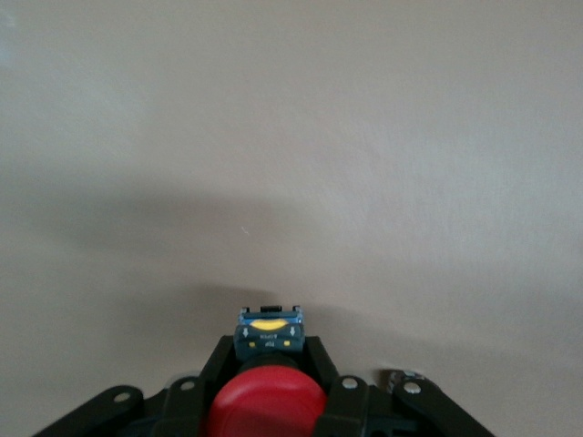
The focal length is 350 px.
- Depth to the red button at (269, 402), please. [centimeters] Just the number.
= 10.4
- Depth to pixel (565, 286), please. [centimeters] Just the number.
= 21.2
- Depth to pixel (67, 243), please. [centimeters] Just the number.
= 19.7
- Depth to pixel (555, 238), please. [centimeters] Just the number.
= 20.9
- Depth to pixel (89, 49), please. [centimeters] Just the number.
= 18.9
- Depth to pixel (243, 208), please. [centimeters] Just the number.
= 20.0
